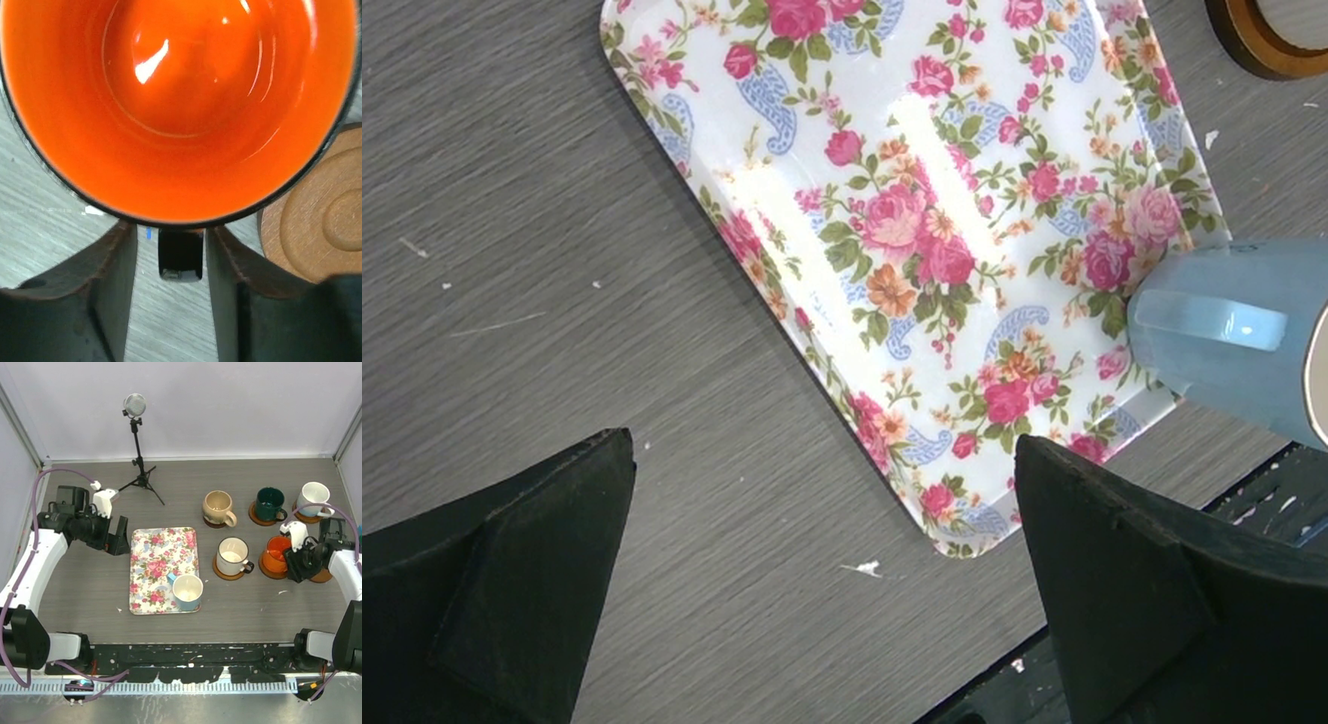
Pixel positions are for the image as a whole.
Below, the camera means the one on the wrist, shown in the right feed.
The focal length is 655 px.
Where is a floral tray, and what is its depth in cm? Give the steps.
Position in the image: (919, 181)
Endpoints: (762, 298), (1155, 39)
Apparent span = sqrt((1155 - 762)**2 + (298 - 39)**2) = 471 px
Physical span ~ 21.5 cm
Distance from the camera = focal length * physical span / apparent span = 655 * 21.5 / 471 = 29.9 cm
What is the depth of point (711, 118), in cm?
26.3
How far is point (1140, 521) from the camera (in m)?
0.091
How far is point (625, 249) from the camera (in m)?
0.269
